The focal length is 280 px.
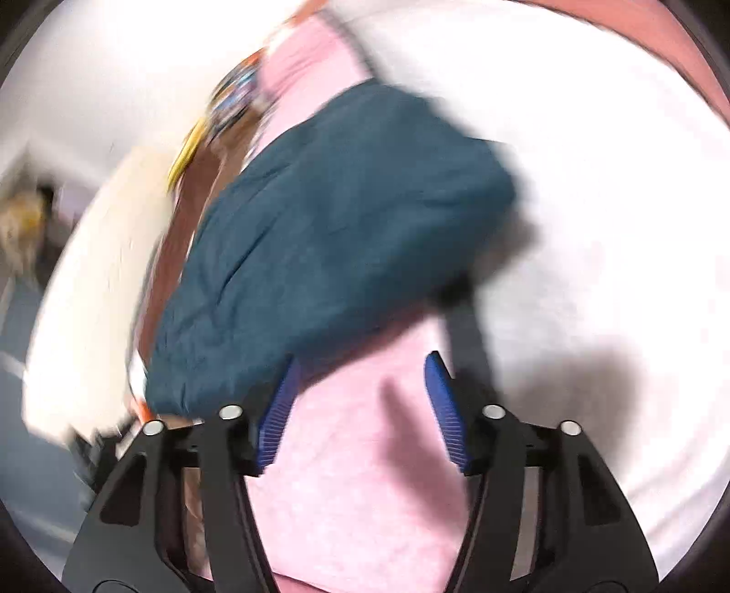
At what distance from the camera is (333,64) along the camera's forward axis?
21.03 inches

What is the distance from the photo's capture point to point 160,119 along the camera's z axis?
1.074 metres

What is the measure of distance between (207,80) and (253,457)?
64.87 inches

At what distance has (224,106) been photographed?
0.860 m

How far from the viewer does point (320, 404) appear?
205mm

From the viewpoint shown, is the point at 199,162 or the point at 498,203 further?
the point at 199,162

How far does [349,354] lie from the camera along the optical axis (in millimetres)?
202

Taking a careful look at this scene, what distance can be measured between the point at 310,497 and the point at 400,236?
0.692 feet

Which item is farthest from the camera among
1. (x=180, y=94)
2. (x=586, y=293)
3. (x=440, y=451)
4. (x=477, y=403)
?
(x=180, y=94)

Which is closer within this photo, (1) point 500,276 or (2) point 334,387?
(1) point 500,276

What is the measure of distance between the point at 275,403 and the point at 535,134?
224mm

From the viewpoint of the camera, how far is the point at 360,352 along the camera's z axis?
19.7 cm

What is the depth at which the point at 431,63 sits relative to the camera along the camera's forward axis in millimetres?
256

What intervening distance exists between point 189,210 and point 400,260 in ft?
3.683

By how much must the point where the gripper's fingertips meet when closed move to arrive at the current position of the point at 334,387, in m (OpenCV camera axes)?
(-0.021, 0.036, 0.072)

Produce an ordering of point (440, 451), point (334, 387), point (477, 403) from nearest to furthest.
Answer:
point (477, 403), point (440, 451), point (334, 387)

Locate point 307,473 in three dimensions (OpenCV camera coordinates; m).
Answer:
(-0.043, 0.150, 0.189)

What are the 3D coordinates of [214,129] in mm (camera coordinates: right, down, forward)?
(-636, -702, 940)

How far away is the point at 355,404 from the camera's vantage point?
18.4cm

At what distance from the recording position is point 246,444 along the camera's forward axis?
67 millimetres

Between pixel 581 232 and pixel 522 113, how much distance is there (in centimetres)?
11.4

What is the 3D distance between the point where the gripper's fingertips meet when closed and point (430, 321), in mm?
61

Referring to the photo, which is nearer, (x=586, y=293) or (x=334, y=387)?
(x=586, y=293)

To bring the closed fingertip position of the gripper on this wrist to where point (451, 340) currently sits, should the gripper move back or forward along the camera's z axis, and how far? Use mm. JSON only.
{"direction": "forward", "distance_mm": 27}

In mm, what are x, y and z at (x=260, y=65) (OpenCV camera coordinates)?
(-419, -937, 819)

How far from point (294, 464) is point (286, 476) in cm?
1.8

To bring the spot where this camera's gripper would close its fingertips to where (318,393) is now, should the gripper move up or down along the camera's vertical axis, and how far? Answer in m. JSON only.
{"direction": "down", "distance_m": 0.045}
